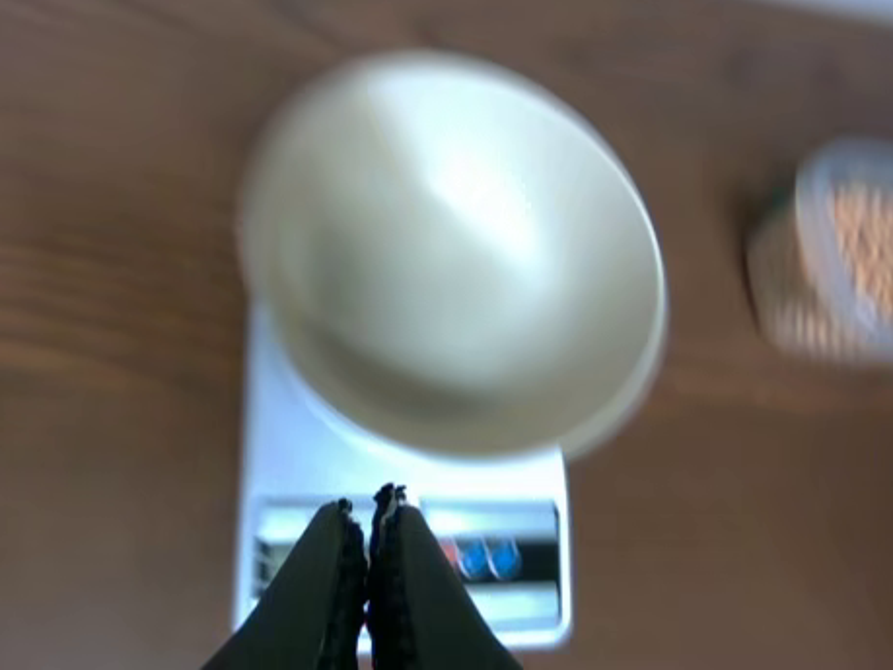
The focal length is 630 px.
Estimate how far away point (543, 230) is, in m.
0.305
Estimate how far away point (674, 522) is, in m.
0.333
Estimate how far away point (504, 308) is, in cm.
30.5
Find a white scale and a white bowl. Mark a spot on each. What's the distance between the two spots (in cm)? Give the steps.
White scale: at (495, 507), depth ~ 29.2 cm
White bowl: at (452, 258), depth ~ 30.7 cm
Difference across the image ~ 11.8 cm
Depth difference = 30.7 - 29.2 = 1.5 cm
Total distance = sqrt(difference across the image**2 + depth difference**2) = sqrt(11.8**2 + 1.5**2) = 11.9 cm
